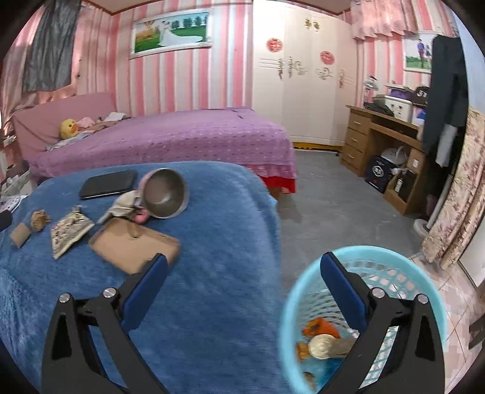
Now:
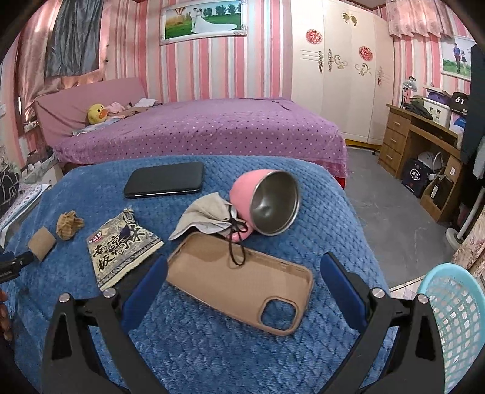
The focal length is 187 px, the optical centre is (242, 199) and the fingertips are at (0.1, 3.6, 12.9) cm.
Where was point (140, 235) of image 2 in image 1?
[81, 220]
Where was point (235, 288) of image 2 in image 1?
[129, 252]
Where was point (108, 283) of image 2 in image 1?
[59, 252]
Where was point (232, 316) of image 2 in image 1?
[123, 269]
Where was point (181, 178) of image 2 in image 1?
[118, 182]
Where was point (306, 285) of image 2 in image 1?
[175, 250]
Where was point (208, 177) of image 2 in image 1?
[137, 180]
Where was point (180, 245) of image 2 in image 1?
[104, 226]
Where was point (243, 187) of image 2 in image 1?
[140, 183]
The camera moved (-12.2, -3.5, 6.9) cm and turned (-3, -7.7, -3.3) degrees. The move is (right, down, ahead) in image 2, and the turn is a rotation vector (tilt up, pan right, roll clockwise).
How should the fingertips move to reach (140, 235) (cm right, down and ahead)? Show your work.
Same point in image 1: (81, 220)
Lens distortion: significant, but it mostly cancels in the depth
With the camera's turn undone = (81, 220) rotated by (3, 7.7, 3.3) degrees = (120, 201)
Shift in y = 201 - 235 = -34 px
Pixels from centre = 201 - 199 = 2 px
Depth = (focal length * move down - pixels from centre * move ahead) / shift = (187 * (-3.5) - 2 * 6.9) / (-34) = (-654.5 - 13.8) / (-34) = -668.3 / (-34) = 19.7 cm
Right of the camera: about -12.3 cm
Down from the camera: about 4.3 cm
Offset = (right, down, depth) - fingertips = (-12.3, 4.3, 19.7) - (0.1, 3.6, 12.9) = (-12.4, 0.7, 6.8) cm
Between the fingers? no
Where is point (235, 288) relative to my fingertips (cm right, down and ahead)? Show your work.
Same point in image 1: (129, 252)
Lens distortion: too large to triangulate
Depth by eye: about 16.6 cm
Right of the camera: about -0.7 cm
Down from the camera: about 8.7 cm
Offset = (right, down, depth) - fingertips = (-0.7, 8.7, 16.6) - (0.1, 3.6, 12.9) = (-0.8, 5.1, 3.7) cm
Between the fingers? no
